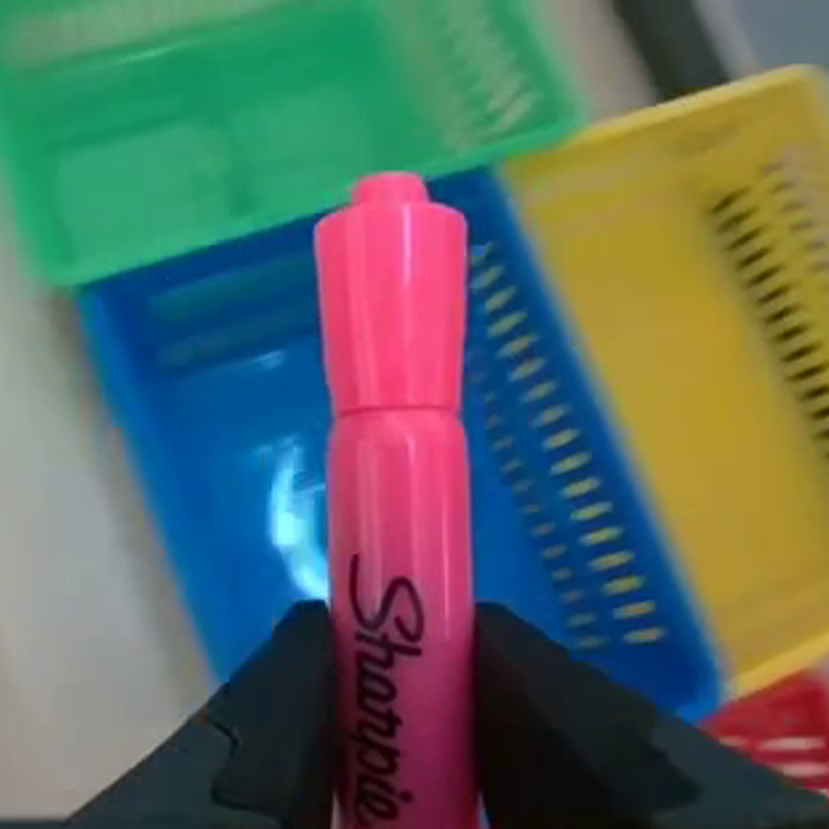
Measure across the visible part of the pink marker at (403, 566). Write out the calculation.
True span ≈ 1.5 cm
Edge pixels: (330, 568), (469, 565)
Span in pixels = √((469 − 330)² + (568 − 565)²) = 139 px
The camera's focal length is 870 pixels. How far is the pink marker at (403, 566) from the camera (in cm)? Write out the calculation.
Distance from the camera = focal length × true span / span in pixels = 870 × 1.5 / 139 = 9.4 cm
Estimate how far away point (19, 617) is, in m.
0.24
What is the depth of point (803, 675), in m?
0.22
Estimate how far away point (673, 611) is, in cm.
21.4
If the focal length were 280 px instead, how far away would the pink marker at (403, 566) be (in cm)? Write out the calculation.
Distance from the camera = focal length × true span / span in pixels = 280 × 1.5 / 139 = 3.0 cm
